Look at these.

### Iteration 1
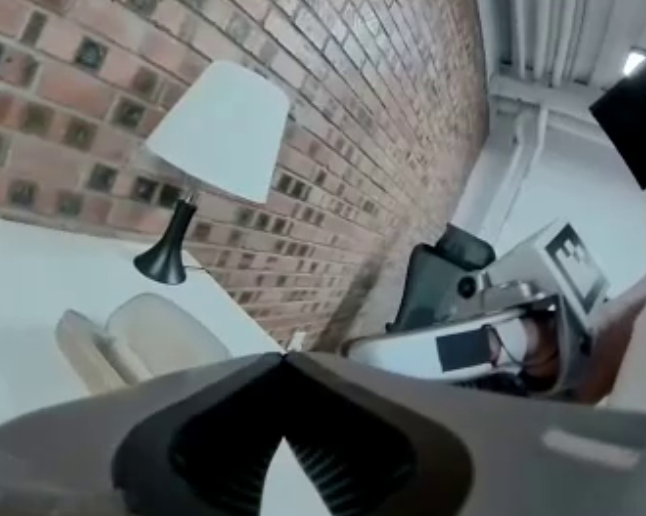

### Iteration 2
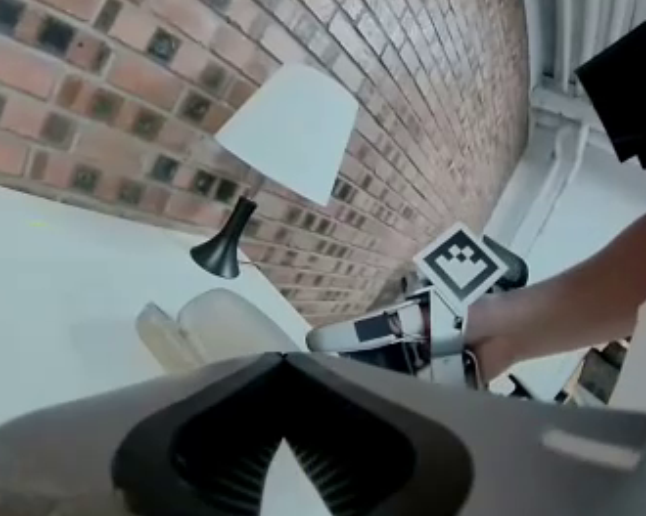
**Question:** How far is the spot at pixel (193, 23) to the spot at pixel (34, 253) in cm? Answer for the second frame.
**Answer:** 39.3 centimeters

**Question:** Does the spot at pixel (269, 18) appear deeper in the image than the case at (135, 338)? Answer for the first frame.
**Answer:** yep

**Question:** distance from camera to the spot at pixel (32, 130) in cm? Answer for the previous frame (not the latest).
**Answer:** 27.4 centimeters

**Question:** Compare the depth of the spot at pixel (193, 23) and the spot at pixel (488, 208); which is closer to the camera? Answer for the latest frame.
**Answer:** the spot at pixel (193, 23)

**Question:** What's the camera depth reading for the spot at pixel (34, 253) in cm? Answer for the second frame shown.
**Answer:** 24.2 centimeters

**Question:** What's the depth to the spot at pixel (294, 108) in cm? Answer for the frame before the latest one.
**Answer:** 65.0 centimeters

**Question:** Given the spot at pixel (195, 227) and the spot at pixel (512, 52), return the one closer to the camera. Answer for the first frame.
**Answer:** the spot at pixel (195, 227)

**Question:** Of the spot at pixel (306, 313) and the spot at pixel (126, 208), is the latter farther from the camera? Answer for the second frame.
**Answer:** nope

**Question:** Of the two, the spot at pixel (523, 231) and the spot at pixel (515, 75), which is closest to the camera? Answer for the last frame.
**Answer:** the spot at pixel (515, 75)

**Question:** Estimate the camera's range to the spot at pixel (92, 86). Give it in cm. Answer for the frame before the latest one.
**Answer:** 31.1 centimeters

